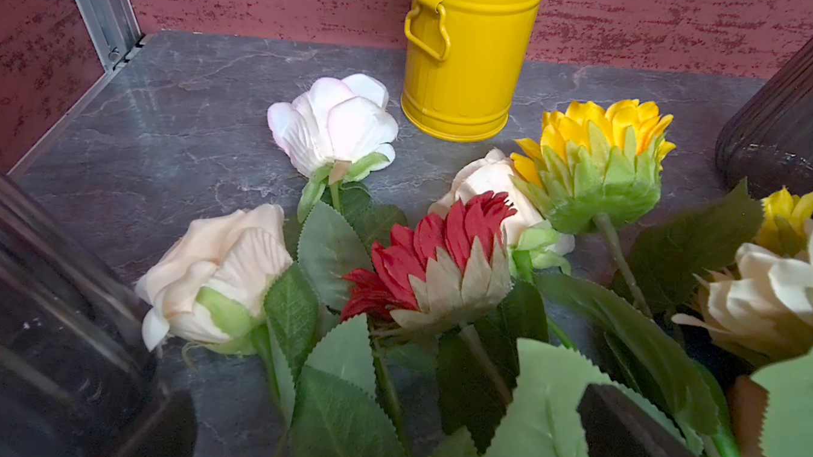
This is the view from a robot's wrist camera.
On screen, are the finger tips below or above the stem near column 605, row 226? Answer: below
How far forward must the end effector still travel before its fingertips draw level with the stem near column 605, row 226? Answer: 0.11 m
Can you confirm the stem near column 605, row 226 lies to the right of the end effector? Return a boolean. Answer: true
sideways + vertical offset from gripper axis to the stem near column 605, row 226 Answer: 0.11 m right; 0.03 m down
